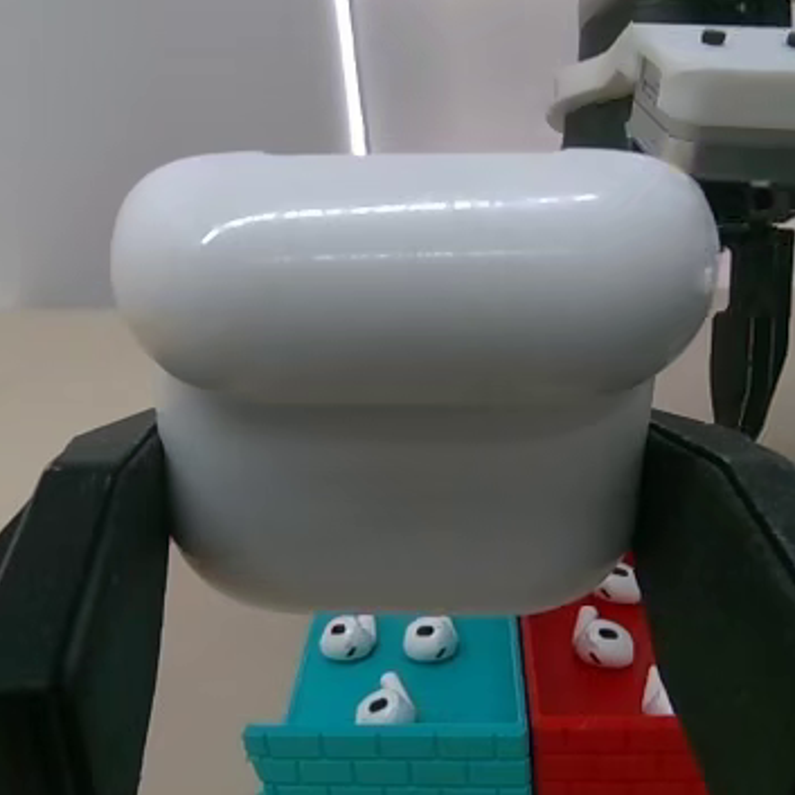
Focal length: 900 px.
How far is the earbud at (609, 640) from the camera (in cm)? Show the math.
Physical size ≈ 1.8 cm
Opposite edges: (575, 632), (634, 646)
Size in the image = √((634 − 575)² + (646 − 632)²) = 61 px
Depth = focal length × physical size / size in the image = 900 × 1.8 / 61 = 26.6 cm
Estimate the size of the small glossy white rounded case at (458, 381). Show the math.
Physical size ≈ 4.6 cm
Opposite edges: (161, 384), (652, 380)
Size in the image = √((652 − 161)² + (384 − 380)²) = 491 px
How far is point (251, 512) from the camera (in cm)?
9.0
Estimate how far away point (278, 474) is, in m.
0.088
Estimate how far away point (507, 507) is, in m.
0.087
